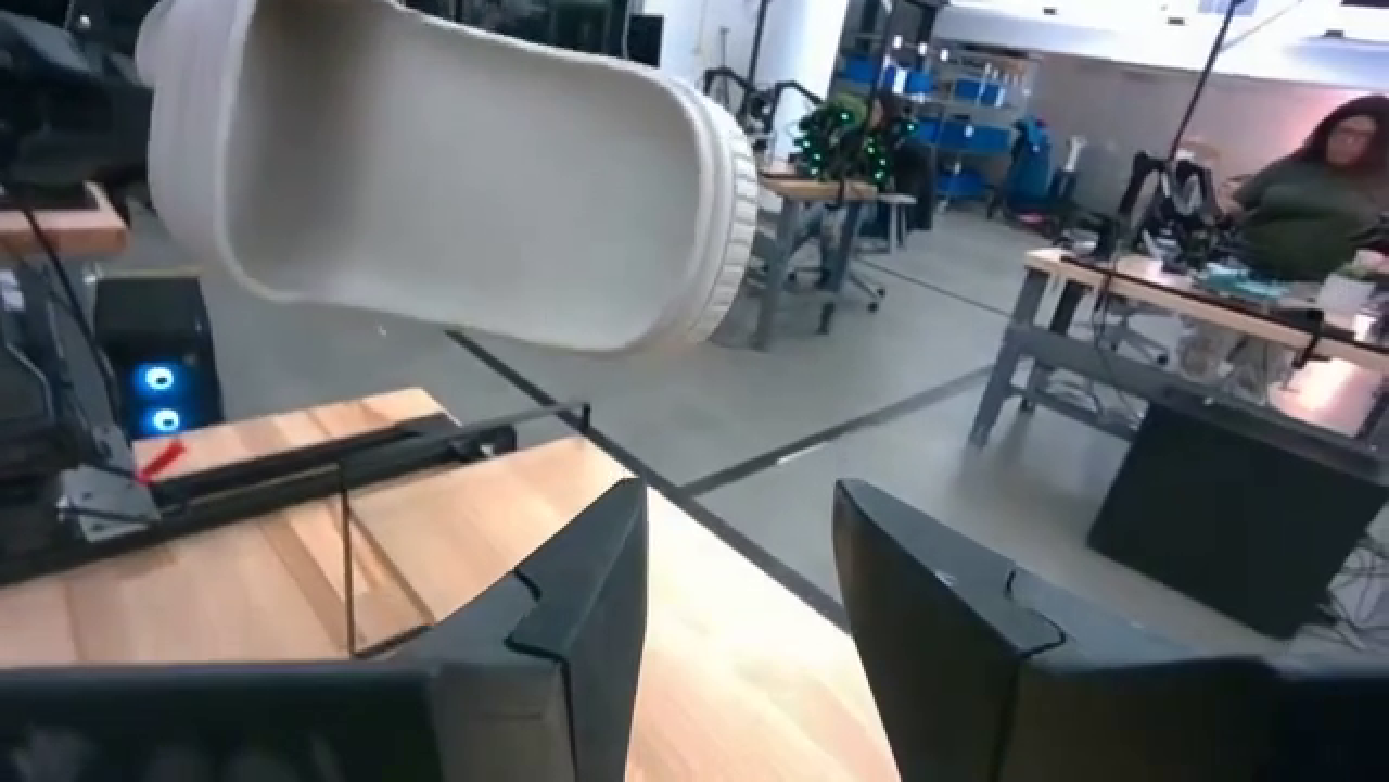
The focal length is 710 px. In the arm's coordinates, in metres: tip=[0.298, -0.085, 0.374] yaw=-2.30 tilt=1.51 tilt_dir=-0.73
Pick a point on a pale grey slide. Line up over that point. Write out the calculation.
Pale grey slide: at (437, 172)
Spot straight below the gripper: below the picture
Offset right in the picture ≈ -0.093 m
Offset up in the picture ≈ 0.131 m
Picture right, in the arm's axes = (cos(yaw), sin(yaw)) = (cos(-2.30), sin(-2.30)) = (-0.666, -0.746)
Picture up, in the arm's axes = (-sin(yaw), cos(yaw)) = (0.746, -0.666)
Move = offset right · picture right + offset up · picture up = -0.093 · (-0.666, -0.746) + 0.131 · (0.746, -0.666) = (0.160, -0.018) m
Goal = tip + move = (0.298, -0.085) + (0.160, -0.018) = (0.458, -0.103) m
Length of the move = √(0.160² + (-0.018)²) = 0.161 m
Lined up already (within 0.02 m)? 0.161 ≥ 0.02, so no
